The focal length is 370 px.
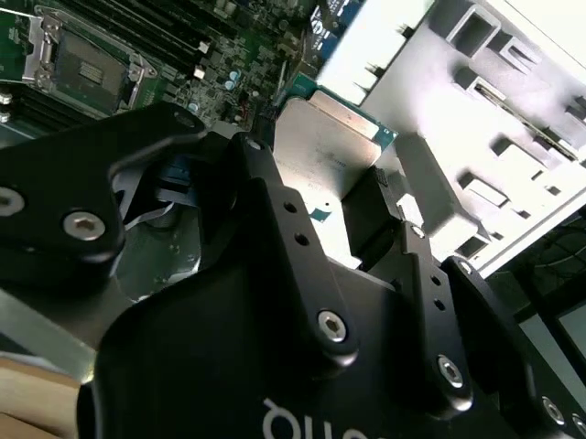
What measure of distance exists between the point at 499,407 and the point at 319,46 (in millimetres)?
190

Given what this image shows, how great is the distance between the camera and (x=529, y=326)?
171.4cm

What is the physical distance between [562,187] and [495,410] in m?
0.418

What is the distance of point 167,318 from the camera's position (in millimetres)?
62

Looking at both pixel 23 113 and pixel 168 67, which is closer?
pixel 168 67

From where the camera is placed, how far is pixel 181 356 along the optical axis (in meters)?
0.058

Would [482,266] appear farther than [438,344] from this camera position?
Yes

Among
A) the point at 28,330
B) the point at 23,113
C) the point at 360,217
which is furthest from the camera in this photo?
the point at 23,113

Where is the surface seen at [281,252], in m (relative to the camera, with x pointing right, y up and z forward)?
(-0.002, -0.007, 0.076)

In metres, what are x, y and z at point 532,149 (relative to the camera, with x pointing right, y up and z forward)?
(0.246, 0.070, 0.366)

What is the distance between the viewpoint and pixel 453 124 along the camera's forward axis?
35.5cm

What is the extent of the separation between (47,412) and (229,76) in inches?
53.55

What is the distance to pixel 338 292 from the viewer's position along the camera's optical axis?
0.075m

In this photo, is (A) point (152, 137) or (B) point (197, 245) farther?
(B) point (197, 245)

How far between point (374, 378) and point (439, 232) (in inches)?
8.28

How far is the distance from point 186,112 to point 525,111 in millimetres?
354

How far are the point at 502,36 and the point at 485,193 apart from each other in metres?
0.159

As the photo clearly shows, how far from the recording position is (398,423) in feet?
0.218

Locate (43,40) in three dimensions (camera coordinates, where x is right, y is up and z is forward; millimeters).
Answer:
(-209, 150, 302)

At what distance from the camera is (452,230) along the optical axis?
25.9 centimetres

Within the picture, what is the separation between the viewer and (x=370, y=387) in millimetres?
70

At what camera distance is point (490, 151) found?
14.55 inches

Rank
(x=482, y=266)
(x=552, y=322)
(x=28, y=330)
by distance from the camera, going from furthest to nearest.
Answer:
(x=552, y=322) → (x=482, y=266) → (x=28, y=330)
